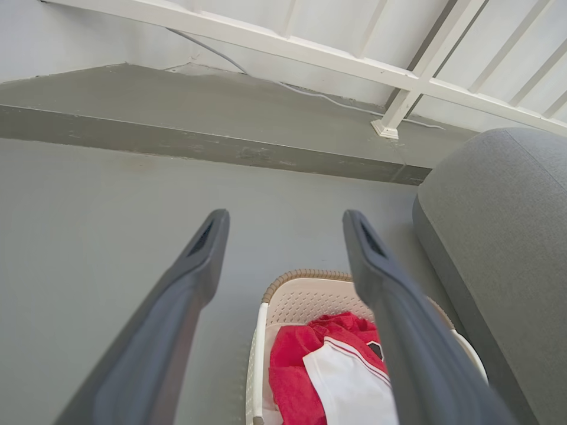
depth from camera for pixel (163, 233)
In cm, please. Digits only.
51.6
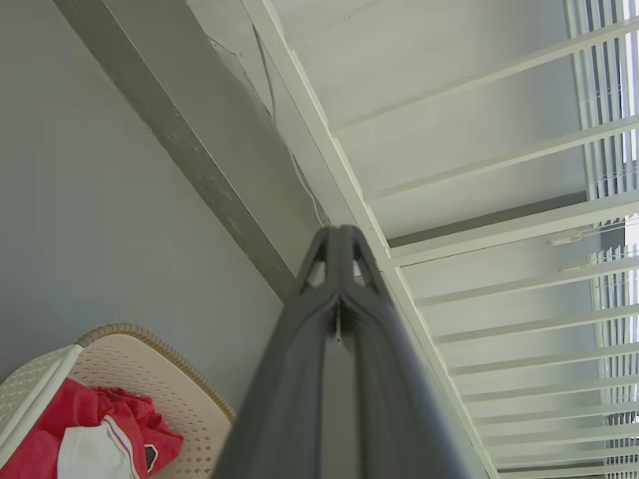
depth from camera for pixel (464, 258)
In cm, please. Digits only.
118.4
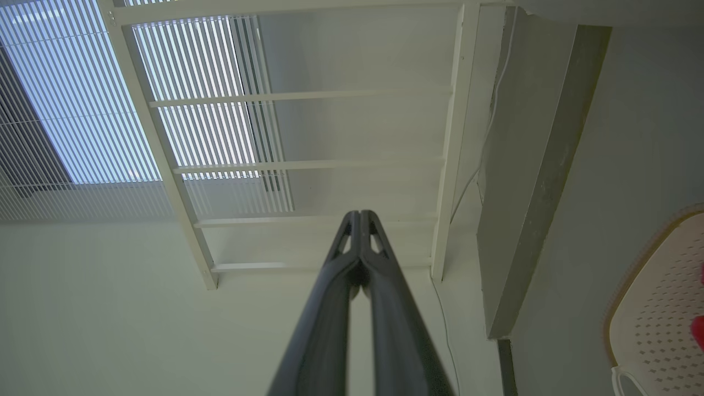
depth from camera for pixel (463, 187)
In cm, please. Digits only.
104.9
